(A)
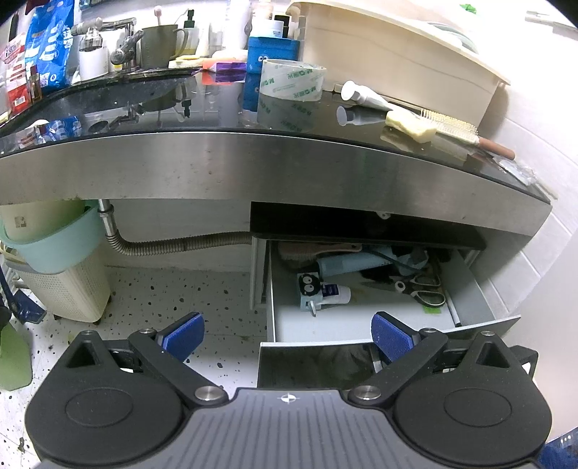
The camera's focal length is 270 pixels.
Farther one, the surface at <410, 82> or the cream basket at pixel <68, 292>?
The cream basket at pixel <68, 292>

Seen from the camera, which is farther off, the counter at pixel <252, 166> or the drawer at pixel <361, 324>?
The drawer

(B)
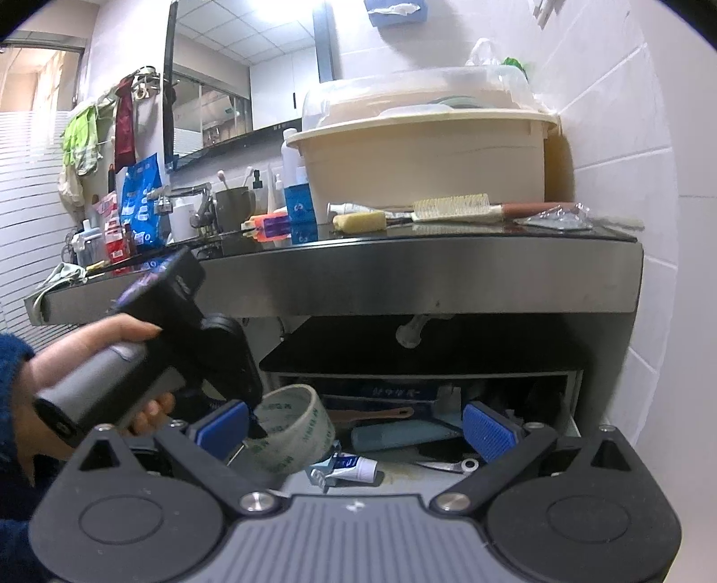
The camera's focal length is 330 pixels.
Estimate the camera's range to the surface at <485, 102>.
39.1 cm

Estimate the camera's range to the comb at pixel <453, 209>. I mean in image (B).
37.3 cm

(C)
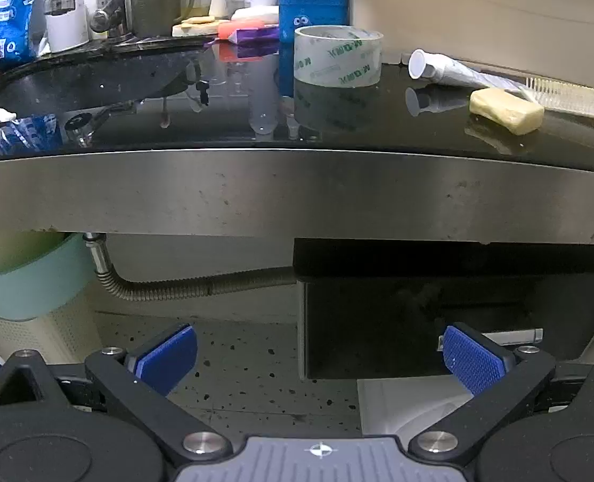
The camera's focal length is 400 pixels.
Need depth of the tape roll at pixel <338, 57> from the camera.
31.1 cm

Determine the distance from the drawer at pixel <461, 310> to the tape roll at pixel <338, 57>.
30.0 cm

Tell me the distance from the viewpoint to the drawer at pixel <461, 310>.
41.8 cm

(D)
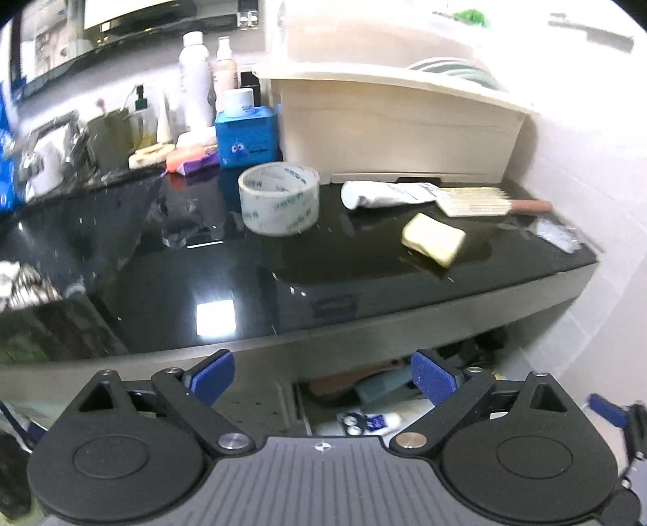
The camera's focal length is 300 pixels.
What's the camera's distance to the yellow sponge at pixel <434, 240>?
26.5 cm

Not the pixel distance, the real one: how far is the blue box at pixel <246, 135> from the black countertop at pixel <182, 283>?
26.1 cm

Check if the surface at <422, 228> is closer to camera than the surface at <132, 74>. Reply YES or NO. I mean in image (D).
YES

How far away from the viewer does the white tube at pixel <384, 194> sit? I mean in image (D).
32.4 cm

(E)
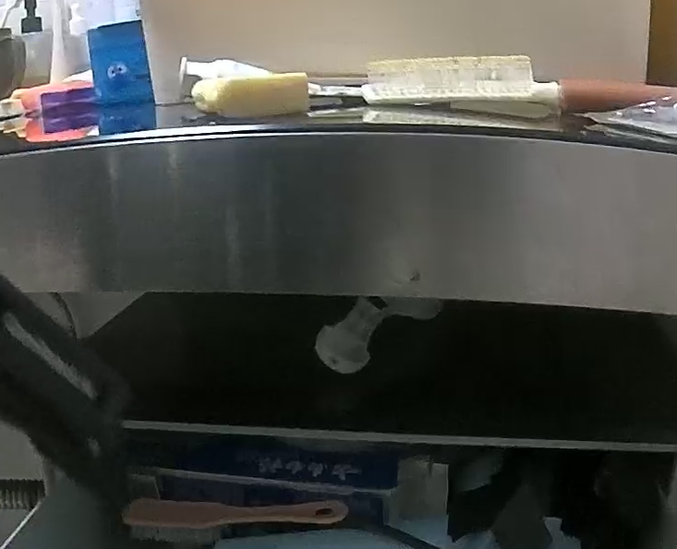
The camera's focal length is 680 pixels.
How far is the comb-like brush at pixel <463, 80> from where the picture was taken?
37.1 cm

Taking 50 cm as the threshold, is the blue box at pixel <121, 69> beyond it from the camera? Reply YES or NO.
YES

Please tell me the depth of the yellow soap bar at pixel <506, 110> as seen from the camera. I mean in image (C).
25.9 cm

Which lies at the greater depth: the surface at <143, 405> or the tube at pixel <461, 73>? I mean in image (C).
The tube at pixel <461, 73>

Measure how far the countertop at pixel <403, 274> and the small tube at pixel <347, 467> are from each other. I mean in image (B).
27.1 cm

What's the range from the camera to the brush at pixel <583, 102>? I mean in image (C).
31.1 cm

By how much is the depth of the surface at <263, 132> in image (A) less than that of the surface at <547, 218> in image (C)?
5.3 cm

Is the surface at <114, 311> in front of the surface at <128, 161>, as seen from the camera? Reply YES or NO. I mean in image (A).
NO

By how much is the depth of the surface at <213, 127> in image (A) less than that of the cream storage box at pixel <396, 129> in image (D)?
13.8 cm

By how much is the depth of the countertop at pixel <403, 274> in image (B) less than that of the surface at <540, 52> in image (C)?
5.1 cm

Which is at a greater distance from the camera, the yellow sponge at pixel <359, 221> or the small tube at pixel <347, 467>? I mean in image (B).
The small tube

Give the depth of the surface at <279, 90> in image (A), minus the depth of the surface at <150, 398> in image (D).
20.2 cm

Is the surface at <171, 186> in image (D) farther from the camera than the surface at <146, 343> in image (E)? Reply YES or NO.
NO

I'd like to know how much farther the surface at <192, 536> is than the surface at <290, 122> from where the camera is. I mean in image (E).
16.1 cm

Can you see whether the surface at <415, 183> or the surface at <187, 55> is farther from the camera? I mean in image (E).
The surface at <187, 55>

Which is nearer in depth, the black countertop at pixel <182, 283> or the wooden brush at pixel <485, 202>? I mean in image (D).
The black countertop

